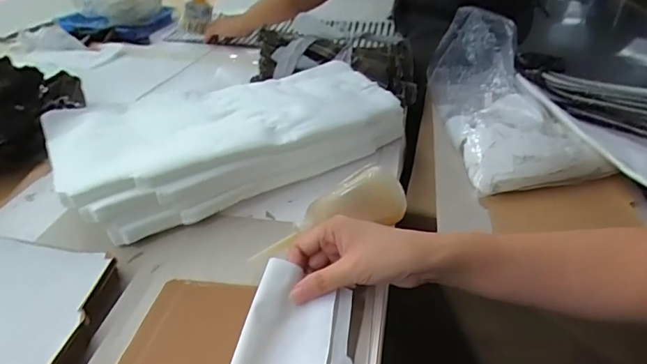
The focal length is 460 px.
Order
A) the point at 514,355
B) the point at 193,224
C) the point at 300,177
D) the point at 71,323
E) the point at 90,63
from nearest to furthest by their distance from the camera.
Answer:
the point at 71,323
the point at 193,224
the point at 300,177
the point at 514,355
the point at 90,63

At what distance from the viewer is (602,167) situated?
62.8cm

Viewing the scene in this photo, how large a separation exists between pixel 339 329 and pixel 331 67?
45.2 cm

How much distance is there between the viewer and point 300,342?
36.1 cm

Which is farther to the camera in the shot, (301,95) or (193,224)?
(301,95)

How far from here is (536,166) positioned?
60.6cm

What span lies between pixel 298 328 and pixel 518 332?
391mm

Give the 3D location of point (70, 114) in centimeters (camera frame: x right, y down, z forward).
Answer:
(-29.7, -7.9, 54.5)

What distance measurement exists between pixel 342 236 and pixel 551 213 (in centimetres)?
35.2

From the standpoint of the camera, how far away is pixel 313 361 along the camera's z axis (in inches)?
13.94

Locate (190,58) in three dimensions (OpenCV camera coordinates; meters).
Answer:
(-0.306, -0.285, 1.067)

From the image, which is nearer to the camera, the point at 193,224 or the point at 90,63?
the point at 193,224

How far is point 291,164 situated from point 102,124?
22.7 cm

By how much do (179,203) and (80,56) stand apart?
619 millimetres

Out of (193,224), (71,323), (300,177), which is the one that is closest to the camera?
(71,323)

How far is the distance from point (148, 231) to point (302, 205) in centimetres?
17.3

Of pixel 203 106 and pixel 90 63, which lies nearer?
pixel 203 106

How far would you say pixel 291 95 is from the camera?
2.052 ft

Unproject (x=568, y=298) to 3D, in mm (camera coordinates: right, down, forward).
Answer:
(212, 101, 402)

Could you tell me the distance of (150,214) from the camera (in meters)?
0.48

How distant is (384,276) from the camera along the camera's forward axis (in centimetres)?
38.7

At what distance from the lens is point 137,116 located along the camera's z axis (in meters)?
0.55

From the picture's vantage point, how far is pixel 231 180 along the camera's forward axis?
51.1 centimetres
